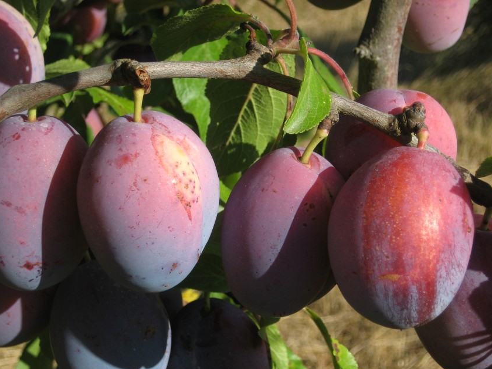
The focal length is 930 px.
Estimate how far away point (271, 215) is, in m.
0.26
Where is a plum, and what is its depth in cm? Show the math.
Location: (148, 199)
Edge pixels: (148, 111), (148, 291)
Size in pixels = 291 − 111 = 180 px
True size ≈ 4.8 cm
Depth = focal length × true size / size in pixels = 930 × 4.8 / 180 = 24.8 cm
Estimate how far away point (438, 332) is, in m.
0.29
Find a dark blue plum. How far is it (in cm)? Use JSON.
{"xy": [108, 338], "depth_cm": 30.4}
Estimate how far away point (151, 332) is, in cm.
30.9
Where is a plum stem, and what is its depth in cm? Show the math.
Location: (315, 141)
Edge pixels: (302, 163), (325, 121)
Size in pixels = √((325 − 302)² + (163 − 121)²) = 48 px
True size ≈ 1.4 cm
Depth = focal length × true size / size in pixels = 930 × 1.4 / 48 = 27.1 cm
